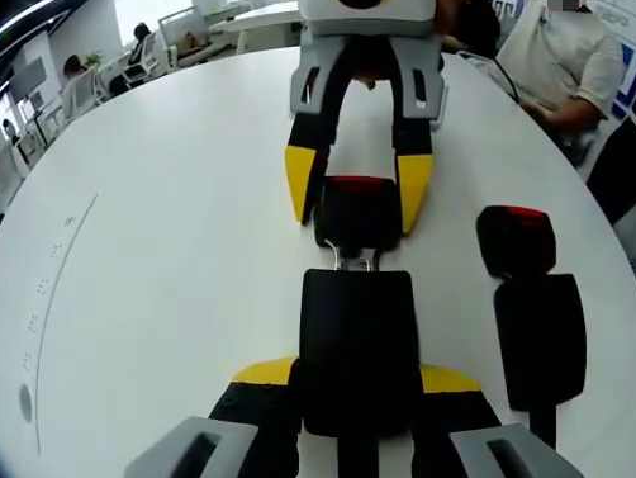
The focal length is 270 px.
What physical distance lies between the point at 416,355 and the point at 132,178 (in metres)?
0.305

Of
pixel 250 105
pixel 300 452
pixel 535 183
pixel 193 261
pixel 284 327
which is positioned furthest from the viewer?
pixel 250 105

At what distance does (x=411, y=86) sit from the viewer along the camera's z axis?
0.132m

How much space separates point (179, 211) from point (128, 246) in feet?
0.178

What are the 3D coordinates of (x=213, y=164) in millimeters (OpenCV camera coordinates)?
(-98, -68, 229)

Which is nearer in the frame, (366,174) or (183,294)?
(183,294)

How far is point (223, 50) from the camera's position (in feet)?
6.210

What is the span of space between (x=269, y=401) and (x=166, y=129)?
0.348 meters

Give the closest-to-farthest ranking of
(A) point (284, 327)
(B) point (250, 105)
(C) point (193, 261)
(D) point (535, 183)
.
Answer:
(A) point (284, 327) < (C) point (193, 261) < (D) point (535, 183) < (B) point (250, 105)

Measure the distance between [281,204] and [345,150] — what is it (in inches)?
3.12

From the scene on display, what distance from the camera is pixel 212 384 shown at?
0.389 feet

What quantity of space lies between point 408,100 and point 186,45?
8.595 ft

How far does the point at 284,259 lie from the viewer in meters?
0.162

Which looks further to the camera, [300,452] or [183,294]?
[183,294]

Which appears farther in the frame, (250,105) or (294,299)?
(250,105)

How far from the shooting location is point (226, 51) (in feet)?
6.243

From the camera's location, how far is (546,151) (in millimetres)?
219

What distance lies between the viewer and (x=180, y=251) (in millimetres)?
172

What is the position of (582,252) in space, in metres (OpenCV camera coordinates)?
(0.214, 0.012, 0.138)

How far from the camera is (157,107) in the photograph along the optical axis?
1.183 ft

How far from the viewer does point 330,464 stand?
0.299 ft

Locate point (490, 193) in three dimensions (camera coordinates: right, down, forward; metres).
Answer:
(0.139, -0.038, 0.182)

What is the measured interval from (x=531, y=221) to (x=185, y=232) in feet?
0.768
